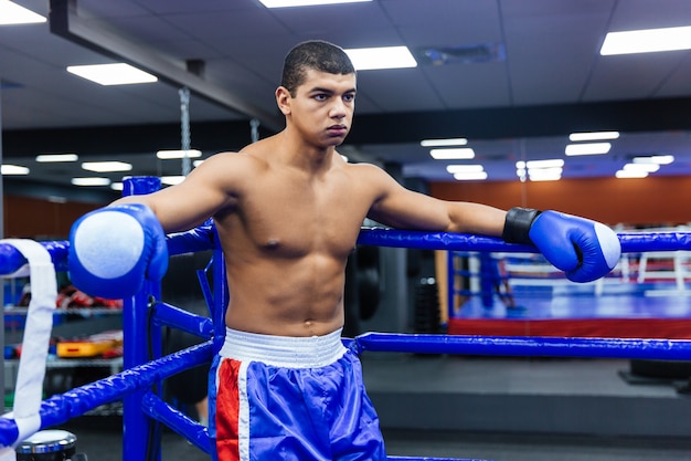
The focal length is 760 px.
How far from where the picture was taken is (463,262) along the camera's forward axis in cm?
776

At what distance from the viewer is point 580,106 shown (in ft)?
21.5

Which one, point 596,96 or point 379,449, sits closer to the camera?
point 379,449

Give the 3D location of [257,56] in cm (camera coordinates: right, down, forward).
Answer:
(-57, -112, 492)

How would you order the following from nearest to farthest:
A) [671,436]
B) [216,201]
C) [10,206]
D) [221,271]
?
[216,201], [221,271], [671,436], [10,206]

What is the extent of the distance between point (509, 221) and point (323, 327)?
1.26 ft

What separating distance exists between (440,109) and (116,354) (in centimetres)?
347

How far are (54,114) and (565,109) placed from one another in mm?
4544

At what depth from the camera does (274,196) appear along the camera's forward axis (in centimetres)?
126

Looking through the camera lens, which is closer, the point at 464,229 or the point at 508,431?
the point at 464,229

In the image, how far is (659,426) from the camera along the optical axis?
485 cm

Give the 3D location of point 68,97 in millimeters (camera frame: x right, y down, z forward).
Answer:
(-2213, -1060, 6070)

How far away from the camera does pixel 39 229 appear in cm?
939

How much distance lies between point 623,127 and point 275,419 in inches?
233

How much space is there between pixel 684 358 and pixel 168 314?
37.8 inches

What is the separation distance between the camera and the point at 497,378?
6078 millimetres

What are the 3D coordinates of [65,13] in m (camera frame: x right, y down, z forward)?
(-1.30, -1.00, 3.52)

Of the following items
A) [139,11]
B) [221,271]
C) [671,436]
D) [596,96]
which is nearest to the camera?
[221,271]

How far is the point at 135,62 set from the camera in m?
4.32

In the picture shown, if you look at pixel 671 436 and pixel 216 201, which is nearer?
pixel 216 201

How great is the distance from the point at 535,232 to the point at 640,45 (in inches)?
151

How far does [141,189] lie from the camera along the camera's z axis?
5.21ft

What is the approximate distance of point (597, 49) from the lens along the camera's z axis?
4.76m
